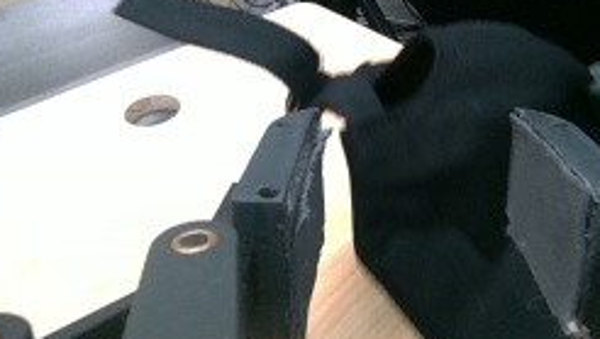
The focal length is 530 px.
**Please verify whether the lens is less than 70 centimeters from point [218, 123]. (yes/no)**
yes

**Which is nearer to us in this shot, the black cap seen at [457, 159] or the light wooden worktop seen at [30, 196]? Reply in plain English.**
Of the black cap seen at [457, 159] and the light wooden worktop seen at [30, 196], the lower depth value goes to the black cap.

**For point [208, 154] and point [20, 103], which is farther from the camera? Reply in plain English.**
In terms of distance to the camera, between point [208, 154] and point [20, 103] the larger belongs to point [20, 103].

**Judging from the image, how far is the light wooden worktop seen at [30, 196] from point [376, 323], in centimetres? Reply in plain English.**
Measured in 3D, the distance from the light wooden worktop seen at [30, 196] to point [376, 323] is 27.9 centimeters.

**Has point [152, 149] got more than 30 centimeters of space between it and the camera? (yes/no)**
yes

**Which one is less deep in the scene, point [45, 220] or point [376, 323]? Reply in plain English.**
In this photo, of point [45, 220] and point [376, 323], the one closer to the camera is point [376, 323].

